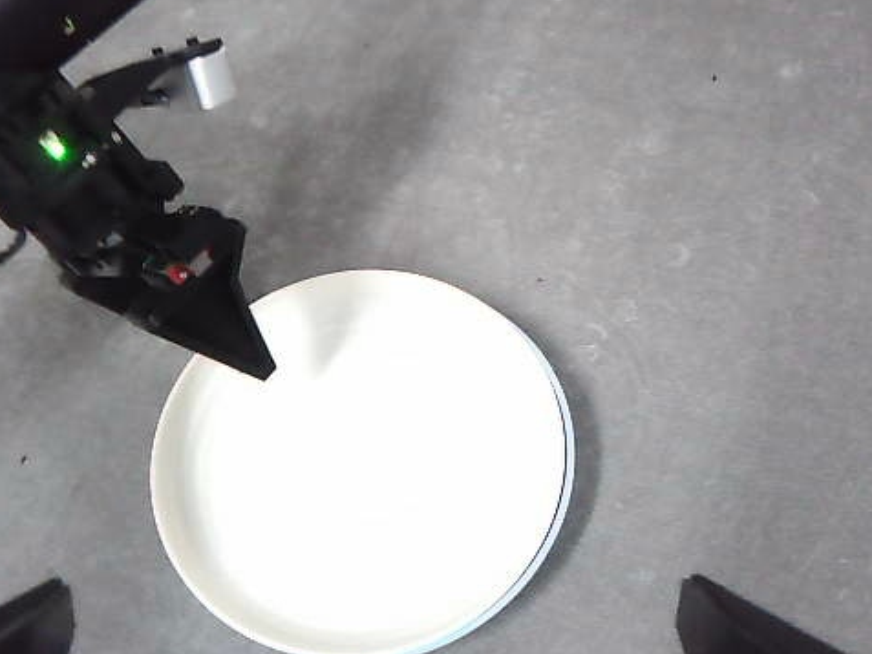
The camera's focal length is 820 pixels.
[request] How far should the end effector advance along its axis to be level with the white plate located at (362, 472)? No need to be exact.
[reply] Around 28 centimetres
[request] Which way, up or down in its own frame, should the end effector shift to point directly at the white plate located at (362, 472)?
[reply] Down
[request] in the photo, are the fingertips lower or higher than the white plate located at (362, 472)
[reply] Lower
